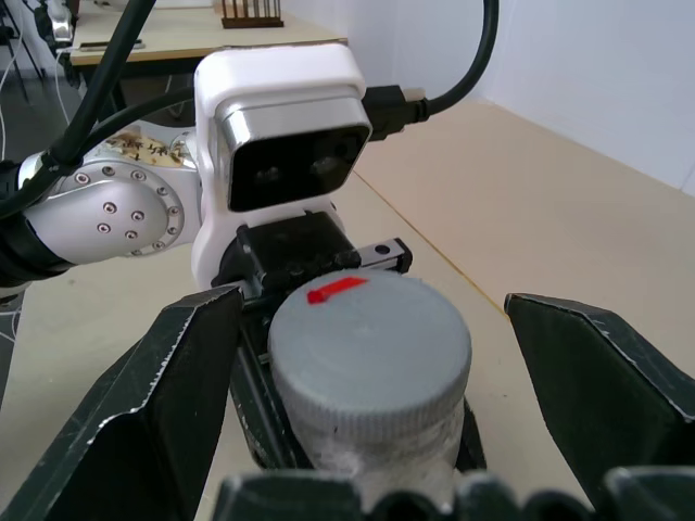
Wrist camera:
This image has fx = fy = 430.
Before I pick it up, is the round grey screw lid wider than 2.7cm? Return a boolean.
True

